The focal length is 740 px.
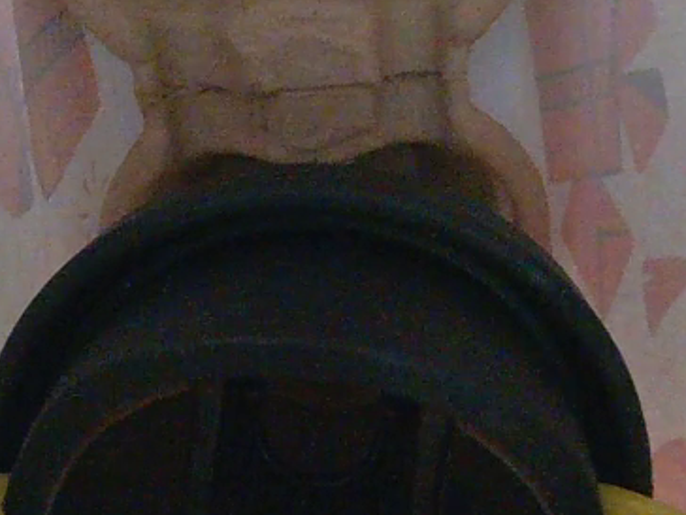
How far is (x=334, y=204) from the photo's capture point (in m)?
0.078

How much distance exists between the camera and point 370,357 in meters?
0.064

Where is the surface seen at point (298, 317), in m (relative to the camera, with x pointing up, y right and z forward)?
(-0.005, -0.004, 0.067)

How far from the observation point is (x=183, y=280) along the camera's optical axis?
0.076 meters

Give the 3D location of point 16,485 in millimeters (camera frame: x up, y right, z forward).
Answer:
(-22, -31, 69)

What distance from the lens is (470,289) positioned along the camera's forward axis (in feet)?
0.262

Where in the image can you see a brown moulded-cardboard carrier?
(302,31)

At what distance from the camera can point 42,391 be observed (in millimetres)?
84

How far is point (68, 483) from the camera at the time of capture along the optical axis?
0.070 m

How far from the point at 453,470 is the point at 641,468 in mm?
28

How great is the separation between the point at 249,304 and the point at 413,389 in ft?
0.056

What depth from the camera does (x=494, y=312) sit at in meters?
0.079

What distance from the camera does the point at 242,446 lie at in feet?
0.265

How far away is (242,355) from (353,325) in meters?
0.010

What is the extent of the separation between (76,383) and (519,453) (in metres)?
0.040

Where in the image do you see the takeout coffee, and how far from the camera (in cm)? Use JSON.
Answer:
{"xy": [308, 465], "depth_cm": 8.4}
